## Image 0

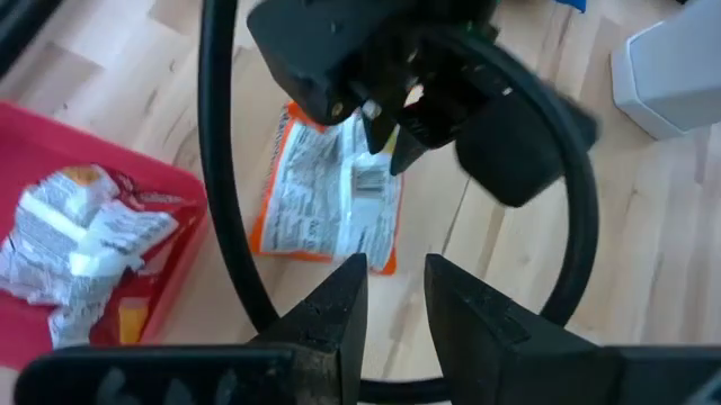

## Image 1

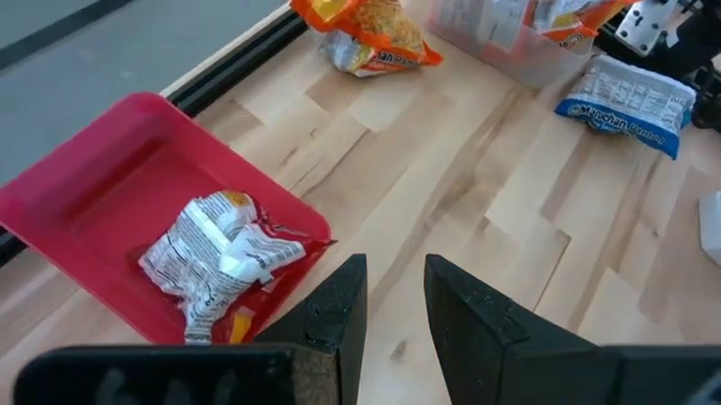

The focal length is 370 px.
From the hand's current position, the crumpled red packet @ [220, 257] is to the left.
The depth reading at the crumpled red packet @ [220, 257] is 22.5 cm.
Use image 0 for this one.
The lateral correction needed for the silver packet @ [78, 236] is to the left.
